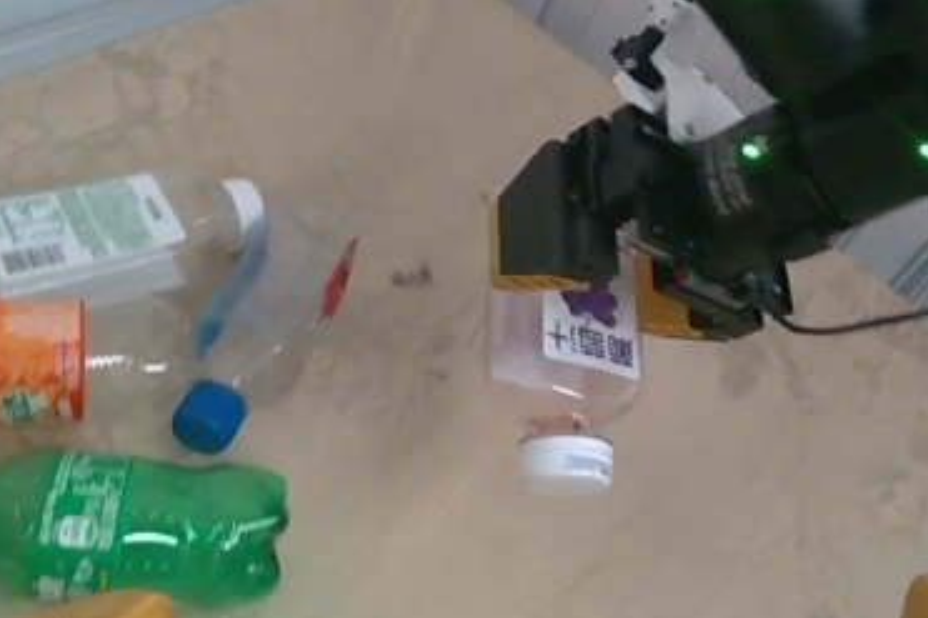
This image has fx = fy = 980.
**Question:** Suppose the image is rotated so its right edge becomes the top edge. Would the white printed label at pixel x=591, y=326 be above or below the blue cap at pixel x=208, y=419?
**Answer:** Above.

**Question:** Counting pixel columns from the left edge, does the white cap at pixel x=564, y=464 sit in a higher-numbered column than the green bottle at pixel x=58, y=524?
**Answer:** Yes.

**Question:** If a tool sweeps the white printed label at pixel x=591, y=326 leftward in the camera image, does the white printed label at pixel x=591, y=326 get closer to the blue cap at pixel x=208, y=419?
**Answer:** Yes.

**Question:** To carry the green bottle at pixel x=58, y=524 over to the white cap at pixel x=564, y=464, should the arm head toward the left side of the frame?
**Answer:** No.

